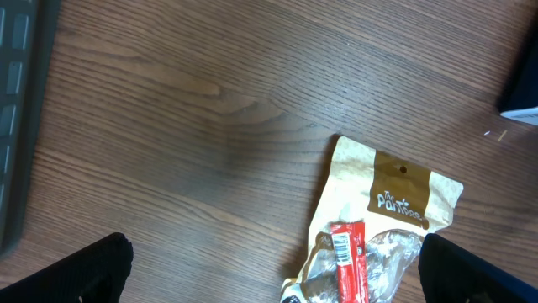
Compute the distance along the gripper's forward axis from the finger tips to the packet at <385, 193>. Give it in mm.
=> 149
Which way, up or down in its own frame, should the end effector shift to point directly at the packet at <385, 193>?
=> down
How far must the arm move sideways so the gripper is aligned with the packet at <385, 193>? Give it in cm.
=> 11.2 to the right
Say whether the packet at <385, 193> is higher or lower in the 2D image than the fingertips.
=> higher
